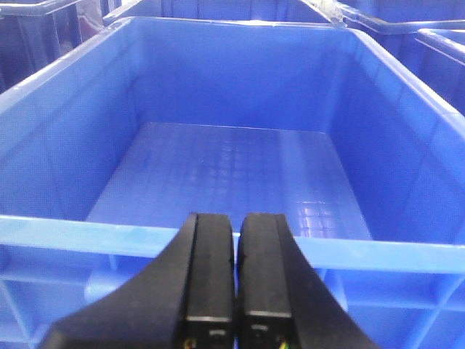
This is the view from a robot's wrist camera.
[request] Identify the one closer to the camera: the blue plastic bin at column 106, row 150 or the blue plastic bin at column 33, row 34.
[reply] The blue plastic bin at column 106, row 150
